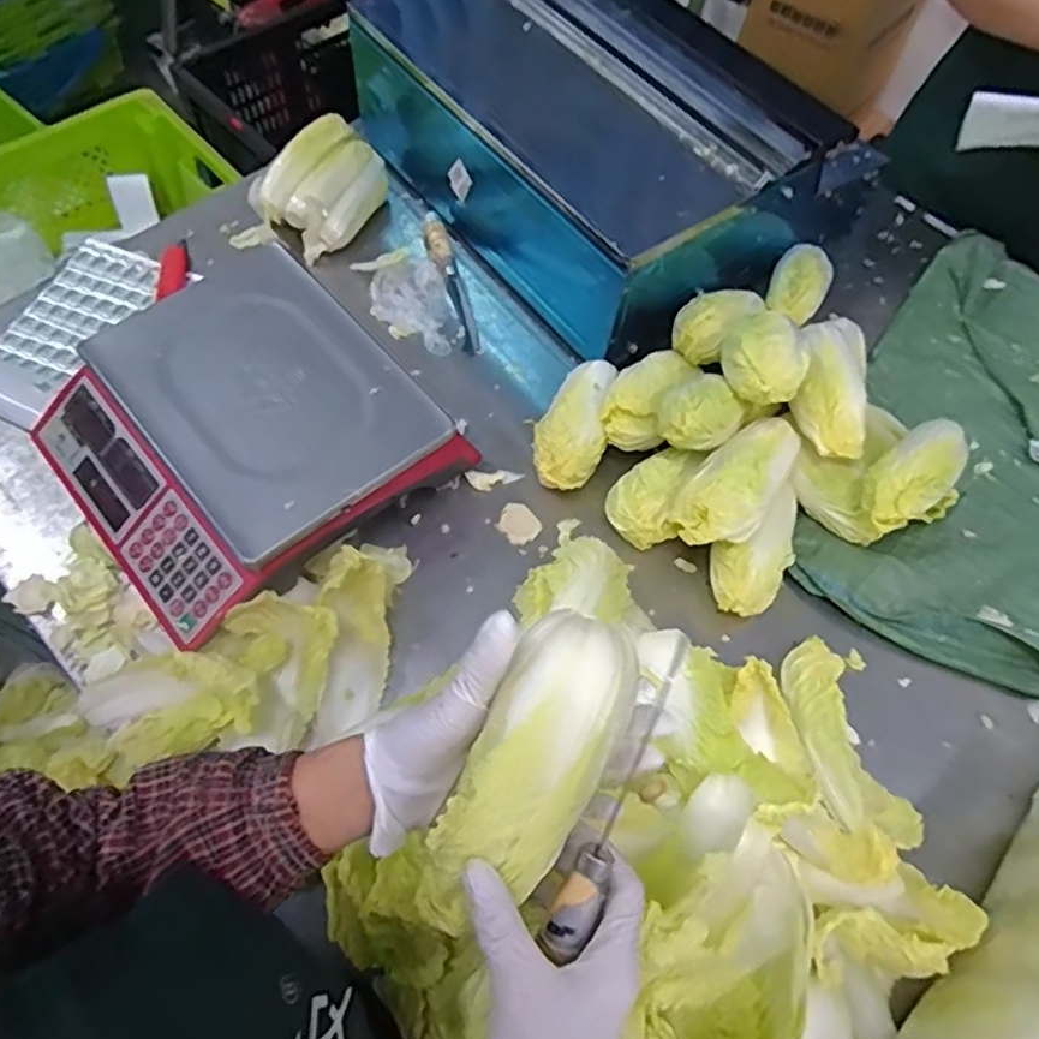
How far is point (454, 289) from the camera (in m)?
0.852
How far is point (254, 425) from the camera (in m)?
0.645
